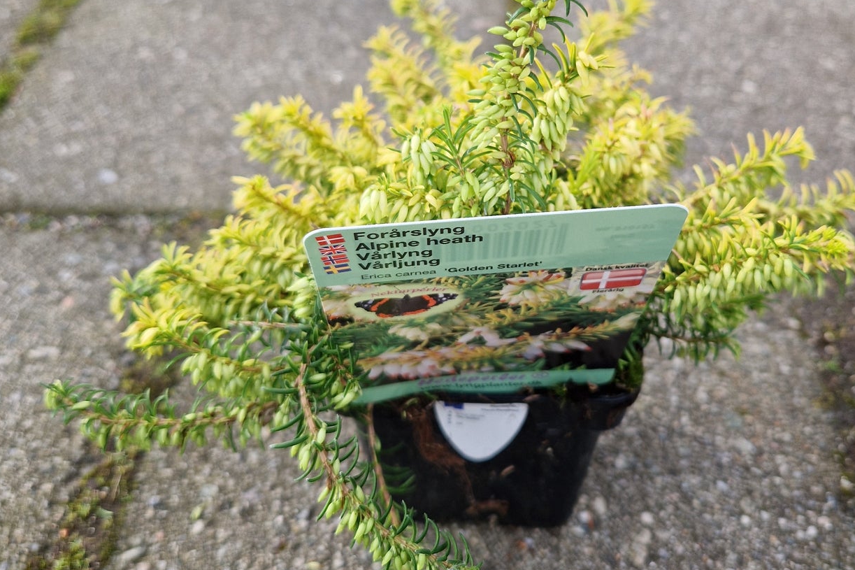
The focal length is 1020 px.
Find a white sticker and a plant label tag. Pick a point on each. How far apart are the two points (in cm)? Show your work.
White sticker: pixel (479, 426), depth ≈ 34.3 cm
Plant label tag: pixel (491, 297), depth ≈ 28.3 cm
Difference across the image ≈ 4.7 cm
Depth difference = 34.3 - 28.3 = 6.0 cm
Total distance = √(difference across the image² + depth difference²) = √(4.7² + 6.0²) = 7.6 cm
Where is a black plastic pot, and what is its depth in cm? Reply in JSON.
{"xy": [510, 471], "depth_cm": 36.1}
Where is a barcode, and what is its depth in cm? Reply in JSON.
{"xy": [526, 240], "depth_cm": 26.7}
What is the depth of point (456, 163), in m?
0.274
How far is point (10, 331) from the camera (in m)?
0.447
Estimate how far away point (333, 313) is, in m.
0.280
